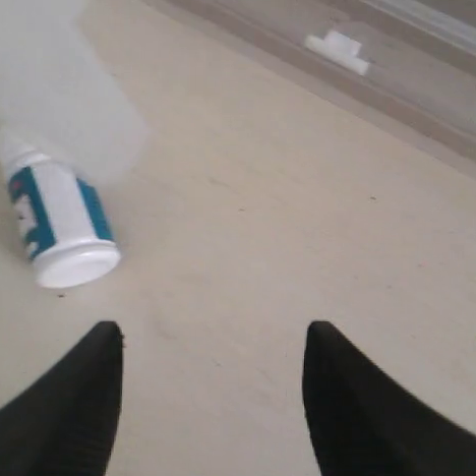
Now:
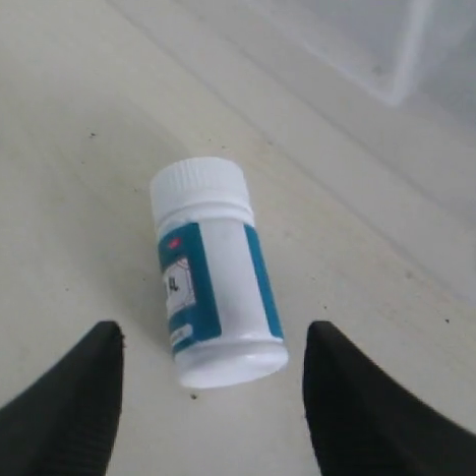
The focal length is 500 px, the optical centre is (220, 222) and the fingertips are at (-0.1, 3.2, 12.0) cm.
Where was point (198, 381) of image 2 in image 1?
[53, 281]
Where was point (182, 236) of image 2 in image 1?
[21, 178]
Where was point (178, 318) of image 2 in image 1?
[27, 238]
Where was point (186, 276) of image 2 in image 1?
[29, 207]
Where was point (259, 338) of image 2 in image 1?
[88, 241]
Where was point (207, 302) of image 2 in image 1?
[45, 223]
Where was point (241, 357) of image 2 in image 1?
[76, 257]
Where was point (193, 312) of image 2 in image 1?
[36, 232]
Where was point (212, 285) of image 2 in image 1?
[47, 210]
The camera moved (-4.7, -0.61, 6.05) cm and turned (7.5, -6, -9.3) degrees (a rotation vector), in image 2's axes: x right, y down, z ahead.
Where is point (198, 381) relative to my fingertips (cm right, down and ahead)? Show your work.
Same point in image 1: (53, 281)
Lens distortion: small
With the camera's turn undone = (53, 281) rotated by (-7.5, 6, 9.3) degrees = (94, 322)
Shift in x = 94 - 198 = -104 px
Pixels from centre = 94 - 220 = -126 px
Depth = (focal length × move right - pixels from centre × move ahead) / shift = (500 × (-4.7) - (-126) × 6.05) / (-104) = (-2350 - (-762.3)) / (-104) = -1587.7 / (-104) = 15.3 cm
Right of the camera = (x - centre x) × depth / focal length = (198 - 220) × 15.3 / 500 = -0.7 cm
Down from the camera = (y - centre y) × depth / focal length = (381 - 222) × 15.3 / 500 = 4.9 cm
Offset = (right, down, depth) - fingertips = (-0.7, 4.9, 15.3) - (-0.1, 3.2, 12.0) = (-0.6, 1.7, 3.3) cm
Between the fingers? no
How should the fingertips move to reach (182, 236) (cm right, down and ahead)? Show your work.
Same point in image 1: (21, 178)
Lens distortion: small
With the camera's turn undone = (21, 178) rotated by (-7.5, 6, 9.3) degrees = (84, 218)
Shift in x = 84 - 182 = -98 px
Pixels from centre = 84 - 220 = -136 px
Depth = (focal length × move right - pixels from centre × move ahead) / shift = (500 × (-4.7) - (-136) × 6.05) / (-98) = (-2350 - (-822.8)) / (-98) = -1527.2 / (-98) = 15.6 cm
Right of the camera = (x - centre x) × depth / focal length = (182 - 220) × 15.6 / 500 = -1.2 cm
Down from the camera = (y - centre y) × depth / focal length = (236 - 222) × 15.6 / 500 = 0.4 cm
Offset = (right, down, depth) - fingertips = (-1.2, 0.4, 15.6) - (-0.1, 3.2, 12.0) = (-1.1, -2.8, 3.6) cm
Between the fingers? no
